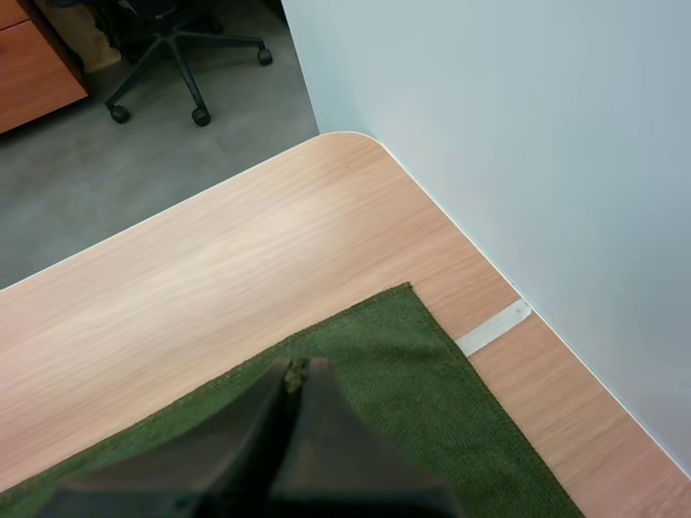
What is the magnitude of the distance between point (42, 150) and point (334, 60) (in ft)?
5.751

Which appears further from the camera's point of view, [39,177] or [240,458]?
[39,177]

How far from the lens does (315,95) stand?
44.8 centimetres

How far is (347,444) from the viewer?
6.8cm

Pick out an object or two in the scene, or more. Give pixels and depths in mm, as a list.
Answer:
- towel (432, 421): 228 mm

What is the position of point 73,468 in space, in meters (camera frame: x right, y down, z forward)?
(-0.162, 0.121, 0.243)

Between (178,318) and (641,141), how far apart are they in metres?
0.273

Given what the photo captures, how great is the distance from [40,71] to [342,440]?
201.8 centimetres

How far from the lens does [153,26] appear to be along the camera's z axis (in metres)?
1.654

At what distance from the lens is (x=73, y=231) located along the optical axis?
1.350m

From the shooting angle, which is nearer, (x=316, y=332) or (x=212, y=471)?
(x=212, y=471)

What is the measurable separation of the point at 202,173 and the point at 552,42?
1394mm

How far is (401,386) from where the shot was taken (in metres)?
0.239

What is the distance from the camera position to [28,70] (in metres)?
1.527

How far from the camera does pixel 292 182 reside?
33.8 cm

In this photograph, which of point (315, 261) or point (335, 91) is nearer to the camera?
point (315, 261)

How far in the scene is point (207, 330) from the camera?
0.279 m

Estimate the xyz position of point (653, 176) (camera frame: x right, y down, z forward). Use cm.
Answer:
(9.7, -2.8, 13.3)
